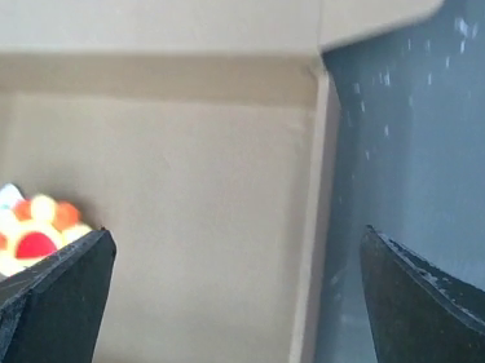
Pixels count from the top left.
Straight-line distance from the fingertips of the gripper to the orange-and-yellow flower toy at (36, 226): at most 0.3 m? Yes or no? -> yes
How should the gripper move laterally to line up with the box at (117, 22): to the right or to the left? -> left
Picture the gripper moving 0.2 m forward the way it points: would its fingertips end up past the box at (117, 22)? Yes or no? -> yes
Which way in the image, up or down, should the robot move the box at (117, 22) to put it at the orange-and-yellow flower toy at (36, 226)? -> down
